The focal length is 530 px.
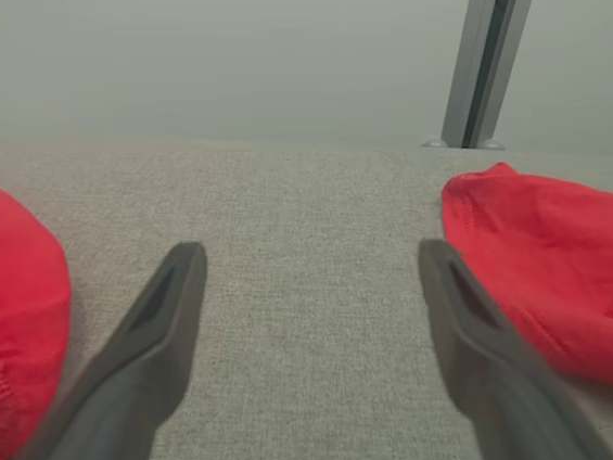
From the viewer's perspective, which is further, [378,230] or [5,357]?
[378,230]

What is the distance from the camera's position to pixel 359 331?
0.224 meters

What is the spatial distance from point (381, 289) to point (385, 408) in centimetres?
6.6

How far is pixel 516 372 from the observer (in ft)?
0.236

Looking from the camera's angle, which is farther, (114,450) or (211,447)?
(211,447)

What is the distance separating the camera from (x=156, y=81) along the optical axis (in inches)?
26.11

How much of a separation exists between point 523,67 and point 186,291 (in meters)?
0.653

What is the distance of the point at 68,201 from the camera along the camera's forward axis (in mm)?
307

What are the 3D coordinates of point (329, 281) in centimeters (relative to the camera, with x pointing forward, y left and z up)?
(25.0, -1.1, -2.4)

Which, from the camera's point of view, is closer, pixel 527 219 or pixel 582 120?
pixel 527 219

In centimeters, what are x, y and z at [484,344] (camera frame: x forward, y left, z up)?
(7.7, -2.6, -1.7)

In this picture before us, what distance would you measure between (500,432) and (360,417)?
12.9cm

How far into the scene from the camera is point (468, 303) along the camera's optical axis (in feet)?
0.290

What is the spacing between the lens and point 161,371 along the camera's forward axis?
3.18 inches

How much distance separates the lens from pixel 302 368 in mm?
208

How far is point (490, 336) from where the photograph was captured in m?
0.078

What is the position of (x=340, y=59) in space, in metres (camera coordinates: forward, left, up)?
(0.635, -0.040, 0.207)

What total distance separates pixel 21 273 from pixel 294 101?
19.95 inches

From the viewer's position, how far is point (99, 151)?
37.5 centimetres

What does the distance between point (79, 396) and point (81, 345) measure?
6.14 inches

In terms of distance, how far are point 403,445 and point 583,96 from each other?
24.25 inches

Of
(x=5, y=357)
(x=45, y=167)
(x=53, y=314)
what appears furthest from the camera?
(x=45, y=167)

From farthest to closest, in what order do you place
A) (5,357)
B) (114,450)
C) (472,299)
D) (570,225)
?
1. (570,225)
2. (5,357)
3. (472,299)
4. (114,450)
